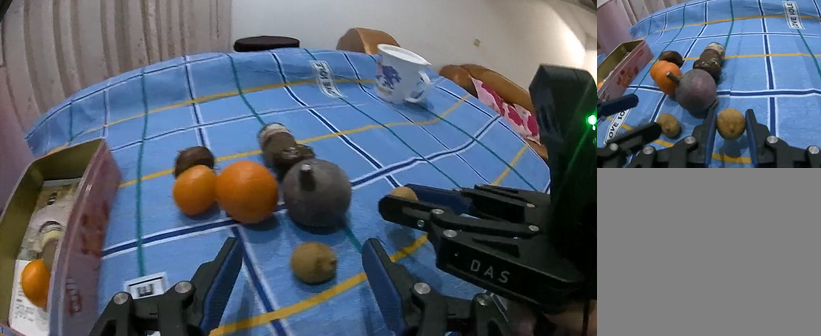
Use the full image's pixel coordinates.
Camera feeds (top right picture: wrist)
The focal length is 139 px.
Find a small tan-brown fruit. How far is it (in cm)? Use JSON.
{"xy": [730, 123], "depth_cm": 10.6}
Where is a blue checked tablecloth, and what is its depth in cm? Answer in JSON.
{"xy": [801, 105], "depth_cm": 14.0}
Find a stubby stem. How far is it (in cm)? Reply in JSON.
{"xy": [674, 77], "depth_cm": 14.1}
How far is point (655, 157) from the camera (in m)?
0.063
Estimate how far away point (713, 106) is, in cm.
16.0
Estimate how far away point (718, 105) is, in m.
0.165
